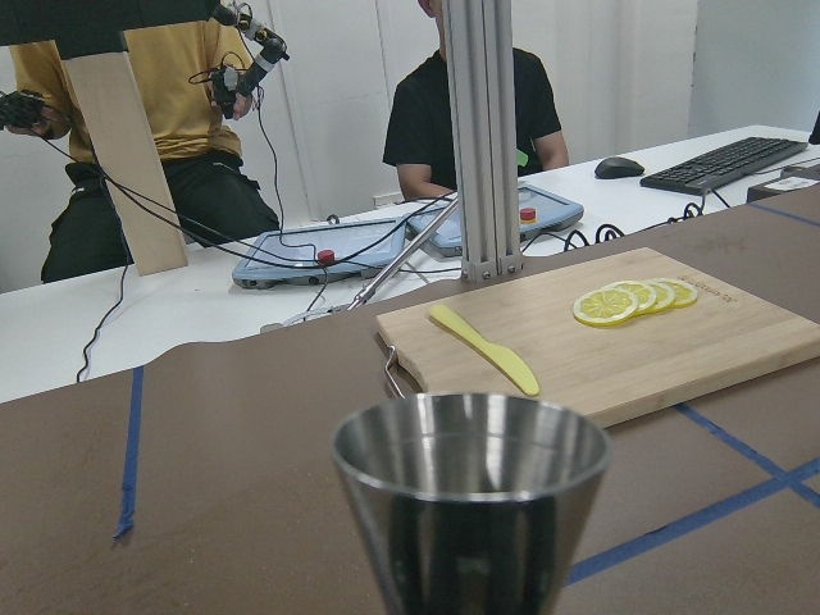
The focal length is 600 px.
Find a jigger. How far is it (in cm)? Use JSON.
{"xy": [488, 524], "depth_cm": 16.1}
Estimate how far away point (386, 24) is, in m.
2.40
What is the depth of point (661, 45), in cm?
229.8
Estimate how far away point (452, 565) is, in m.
0.17
